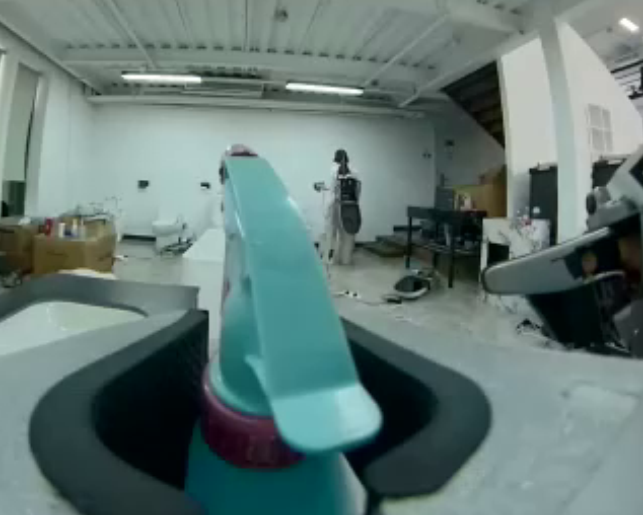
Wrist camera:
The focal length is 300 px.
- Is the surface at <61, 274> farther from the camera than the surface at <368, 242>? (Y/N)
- N
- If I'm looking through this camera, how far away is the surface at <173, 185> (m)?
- 4.60 m
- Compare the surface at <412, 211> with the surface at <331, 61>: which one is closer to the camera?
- the surface at <331, 61>
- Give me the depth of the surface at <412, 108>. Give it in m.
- 5.19 m
